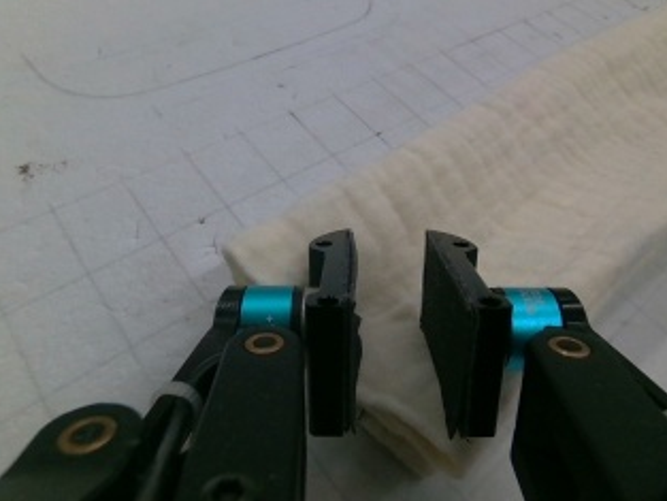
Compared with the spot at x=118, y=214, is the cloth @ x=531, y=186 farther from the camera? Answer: yes
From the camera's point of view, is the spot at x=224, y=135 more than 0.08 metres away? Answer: yes
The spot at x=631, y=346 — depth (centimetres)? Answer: approximately 12.6 centimetres
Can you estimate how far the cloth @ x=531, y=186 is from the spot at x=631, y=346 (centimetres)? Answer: approximately 5.8 centimetres
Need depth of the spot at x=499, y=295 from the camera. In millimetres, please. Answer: approximately 75 millimetres
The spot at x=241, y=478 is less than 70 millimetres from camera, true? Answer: yes
